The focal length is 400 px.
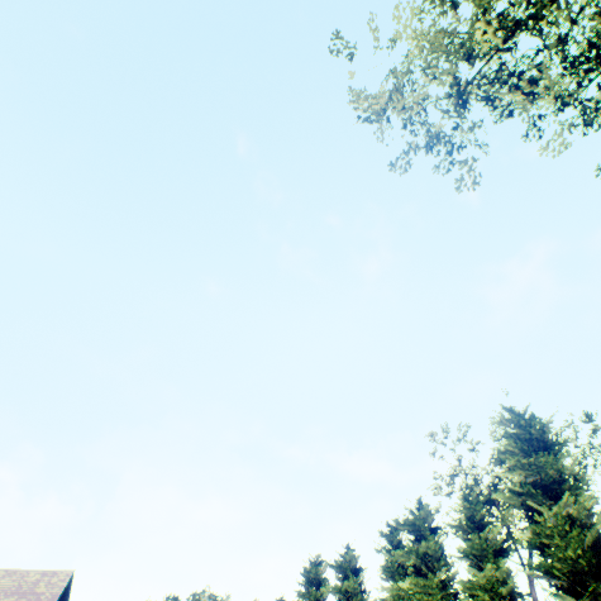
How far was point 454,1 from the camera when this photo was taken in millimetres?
11682

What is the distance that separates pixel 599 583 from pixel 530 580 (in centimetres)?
2230

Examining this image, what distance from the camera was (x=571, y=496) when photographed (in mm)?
17328

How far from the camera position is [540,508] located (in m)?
17.5

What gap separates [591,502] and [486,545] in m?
6.70

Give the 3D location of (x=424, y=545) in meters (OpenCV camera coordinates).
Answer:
(8.18, 16.04, 24.55)

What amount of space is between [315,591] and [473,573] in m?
25.7

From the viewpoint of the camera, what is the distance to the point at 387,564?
2828cm

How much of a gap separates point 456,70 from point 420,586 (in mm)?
26545

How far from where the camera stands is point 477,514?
2172cm

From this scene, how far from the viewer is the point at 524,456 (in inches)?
764

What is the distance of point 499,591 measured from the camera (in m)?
18.8

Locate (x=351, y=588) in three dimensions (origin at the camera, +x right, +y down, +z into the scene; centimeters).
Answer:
(435, 2395, 3145)

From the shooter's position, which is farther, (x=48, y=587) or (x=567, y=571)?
(x=48, y=587)

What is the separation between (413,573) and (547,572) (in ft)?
37.2

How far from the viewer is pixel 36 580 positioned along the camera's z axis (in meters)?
32.9

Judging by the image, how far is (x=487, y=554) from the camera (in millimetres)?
20201

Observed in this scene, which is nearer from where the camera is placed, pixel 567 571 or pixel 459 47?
pixel 459 47

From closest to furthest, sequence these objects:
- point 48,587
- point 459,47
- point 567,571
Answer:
point 459,47 < point 567,571 < point 48,587

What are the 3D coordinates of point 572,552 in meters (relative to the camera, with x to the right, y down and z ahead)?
(11.59, 10.72, 15.45)

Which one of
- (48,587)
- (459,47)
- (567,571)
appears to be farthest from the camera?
(48,587)

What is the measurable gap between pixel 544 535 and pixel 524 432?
4974 millimetres
